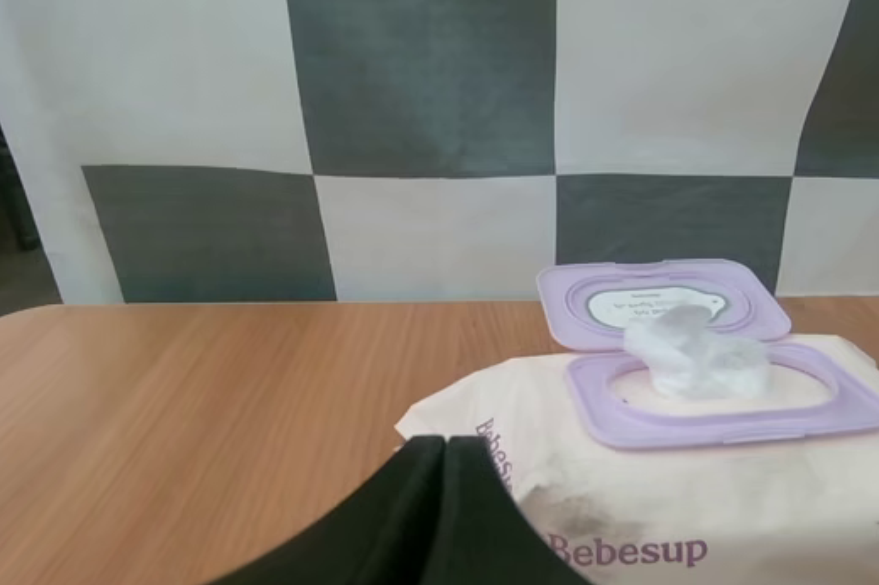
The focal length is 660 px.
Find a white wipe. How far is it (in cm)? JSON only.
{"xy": [695, 359], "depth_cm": 24.6}
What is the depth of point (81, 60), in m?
0.370
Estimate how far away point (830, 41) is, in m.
0.372
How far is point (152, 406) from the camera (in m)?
0.345
